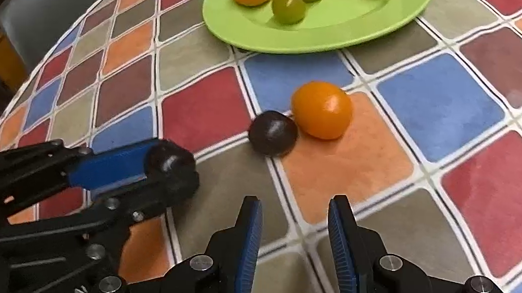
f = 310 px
the orange fruit at 321,109 how wide
Measure in centimetres. Leave out the unit.
Answer:
3.8
Say how far the green tomato at 288,8 is from the green plate at 349,17. Measure in centimetres. Leave out the unit.
Answer:
5.1
Depth estimate for the green plate, please. Measure in centimetres. Leave out the unit.
Answer:
24.3
hey which is further back, the green tomato at 288,8 or the orange fruit at 321,109
Answer:
green tomato
